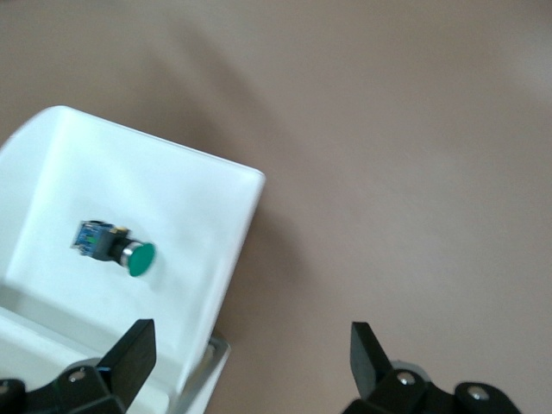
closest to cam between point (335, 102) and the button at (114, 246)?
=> the button at (114, 246)
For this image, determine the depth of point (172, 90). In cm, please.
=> 45.7 centimetres
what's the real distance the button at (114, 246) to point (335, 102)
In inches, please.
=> 12.3 inches
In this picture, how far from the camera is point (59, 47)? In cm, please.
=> 48.1 centimetres
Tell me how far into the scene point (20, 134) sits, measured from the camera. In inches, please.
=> 13.8 inches
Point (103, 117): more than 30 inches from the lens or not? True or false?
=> false
